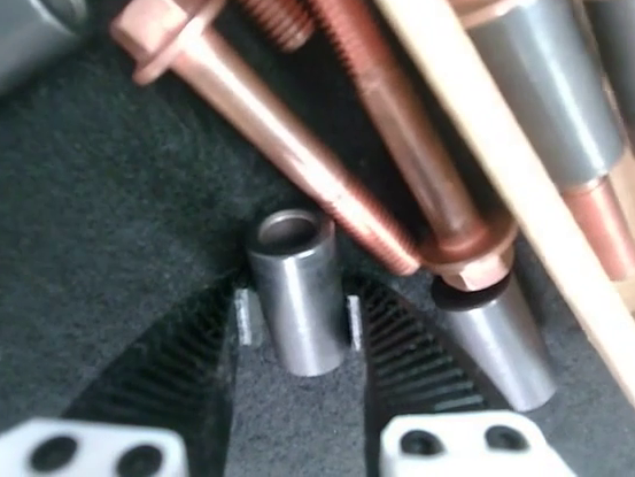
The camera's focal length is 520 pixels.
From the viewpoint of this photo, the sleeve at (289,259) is 11 cm away.
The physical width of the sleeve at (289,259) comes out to 2 cm.
